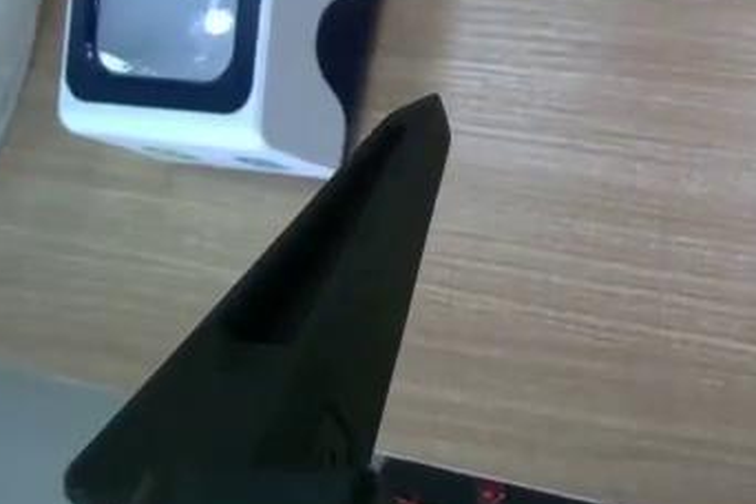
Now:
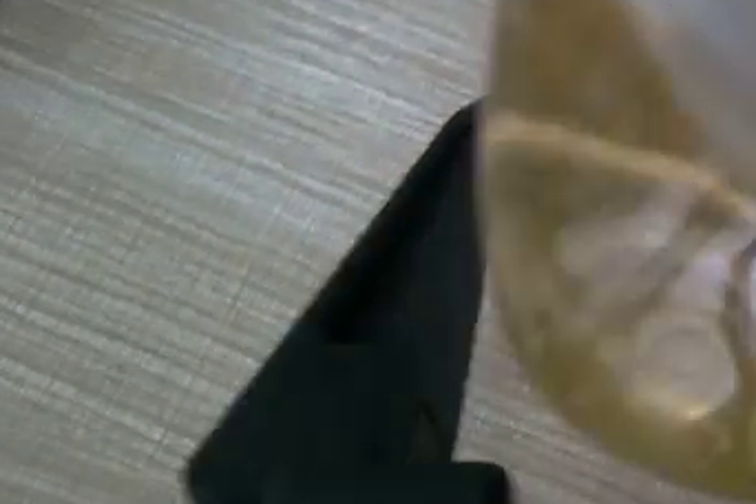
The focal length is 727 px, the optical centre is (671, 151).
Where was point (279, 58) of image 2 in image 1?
[545, 73]
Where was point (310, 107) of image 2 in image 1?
[574, 99]
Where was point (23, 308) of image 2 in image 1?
[454, 260]
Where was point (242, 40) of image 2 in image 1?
[518, 68]
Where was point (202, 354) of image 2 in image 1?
[563, 264]
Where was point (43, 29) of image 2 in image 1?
[401, 95]
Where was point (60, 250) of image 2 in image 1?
[462, 223]
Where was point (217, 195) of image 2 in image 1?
[538, 168]
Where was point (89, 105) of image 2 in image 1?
hidden
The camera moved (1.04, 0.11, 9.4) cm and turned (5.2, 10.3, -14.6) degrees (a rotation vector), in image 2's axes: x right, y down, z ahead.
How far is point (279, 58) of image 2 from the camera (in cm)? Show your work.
Match in image 1: (545, 73)
Lens distortion: small
Corrected for the turn = (545, 73) rotated by (-5.2, -10.3, 14.6) degrees = (424, 89)
Shift in x = 424 - 279 = 145 px
Pixels from centre = 424 - 671 = -247 px
Depth = (focal length * move right - pixels from centre * move ahead) / shift = (727 * 1.04 - (-247) * 9.4) / 145 = (756.08 - (-2321.8)) / 145 = 3077.88 / 145 = 21.2 cm
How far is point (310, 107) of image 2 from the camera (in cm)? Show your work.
Match in image 1: (574, 99)
Lens distortion: small
Corrected for the turn = (574, 99) rotated by (-5.2, -10.3, 14.6) degrees = (447, 123)
Shift in x = 447 - 310 = 137 px
Pixels from centre = 447 - 671 = -224 px
Depth = (focal length * move right - pixels from centre * move ahead) / shift = (727 * 1.04 - (-224) * 9.4) / 137 = (756.08 - (-2105.6)) / 137 = 2861.68 / 137 = 20.9 cm
